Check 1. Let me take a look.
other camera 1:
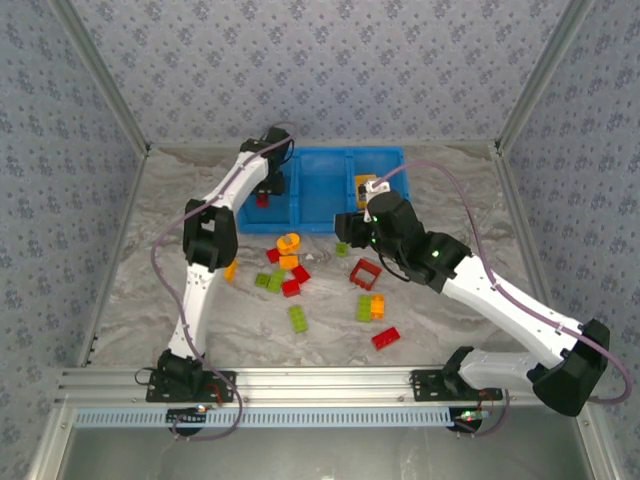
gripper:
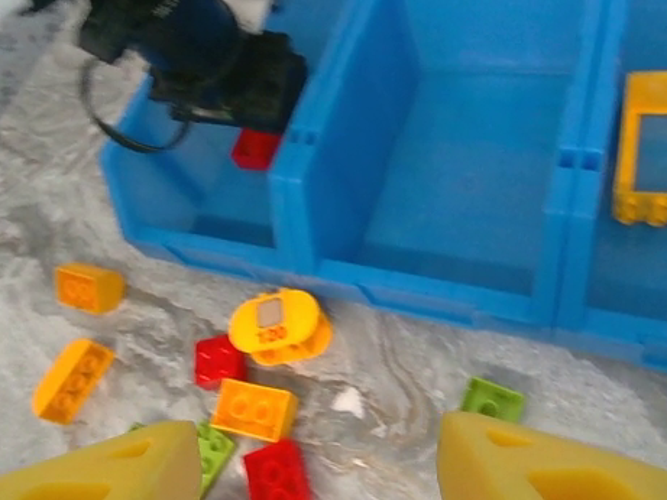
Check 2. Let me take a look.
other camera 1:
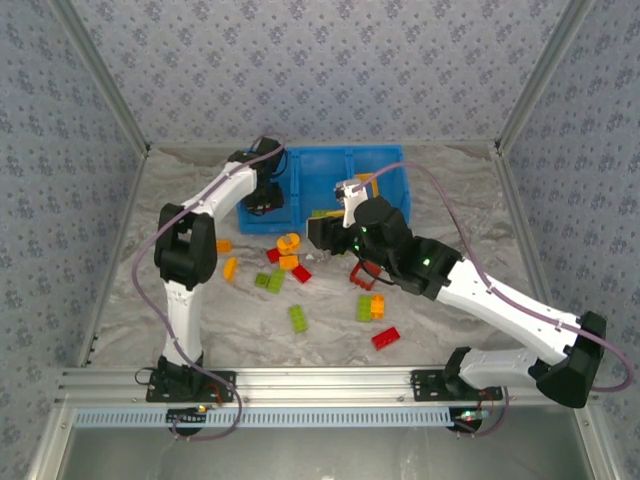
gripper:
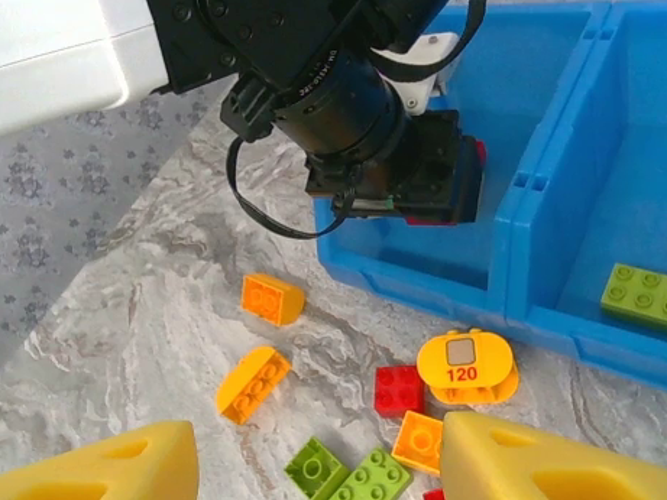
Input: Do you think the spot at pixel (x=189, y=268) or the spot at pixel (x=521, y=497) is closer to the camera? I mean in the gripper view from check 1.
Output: the spot at pixel (x=521, y=497)
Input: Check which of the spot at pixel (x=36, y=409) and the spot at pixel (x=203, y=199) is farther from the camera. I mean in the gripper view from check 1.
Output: the spot at pixel (x=203, y=199)
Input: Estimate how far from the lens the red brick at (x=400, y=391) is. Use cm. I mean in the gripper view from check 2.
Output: 40.2 centimeters
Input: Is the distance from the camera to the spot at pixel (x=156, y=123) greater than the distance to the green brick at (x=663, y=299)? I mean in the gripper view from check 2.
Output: yes
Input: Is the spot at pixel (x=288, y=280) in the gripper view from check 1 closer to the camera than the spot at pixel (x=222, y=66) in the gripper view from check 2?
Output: no
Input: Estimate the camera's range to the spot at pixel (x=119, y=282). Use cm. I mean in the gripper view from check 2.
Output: 61.0 centimeters
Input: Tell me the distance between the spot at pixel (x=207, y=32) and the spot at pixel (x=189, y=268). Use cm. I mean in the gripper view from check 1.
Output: 21.5 centimeters
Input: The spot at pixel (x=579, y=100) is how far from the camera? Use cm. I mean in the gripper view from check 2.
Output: 36.4 centimeters
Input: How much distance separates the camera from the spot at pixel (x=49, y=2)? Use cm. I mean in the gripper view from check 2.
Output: 17.1 centimeters
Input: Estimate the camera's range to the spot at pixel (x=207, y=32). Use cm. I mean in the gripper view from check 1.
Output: 29.5 centimeters
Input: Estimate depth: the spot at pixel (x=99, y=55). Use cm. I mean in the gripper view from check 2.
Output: 18.5 centimeters
